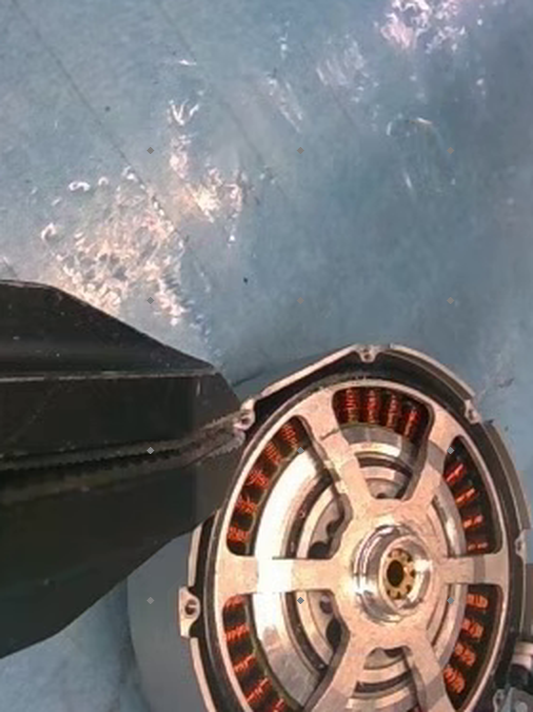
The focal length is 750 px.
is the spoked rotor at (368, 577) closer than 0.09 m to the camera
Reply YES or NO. NO
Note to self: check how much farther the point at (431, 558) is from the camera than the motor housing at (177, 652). Depth difference is 0.026 m.
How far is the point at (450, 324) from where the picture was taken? Approximately 0.223 m.
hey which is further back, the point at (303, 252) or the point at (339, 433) The point at (303, 252) is more distant.
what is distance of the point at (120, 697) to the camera The camera is 0.156 m from the point at (120, 697).
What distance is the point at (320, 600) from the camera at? I'd say 0.151 m.
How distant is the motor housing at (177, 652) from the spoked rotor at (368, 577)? It comes to 0.042 m.
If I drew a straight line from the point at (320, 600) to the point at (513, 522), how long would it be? Close to 0.055 m.
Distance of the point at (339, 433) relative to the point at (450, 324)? About 0.082 m apart.
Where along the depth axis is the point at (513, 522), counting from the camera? Its depth is about 0.177 m.
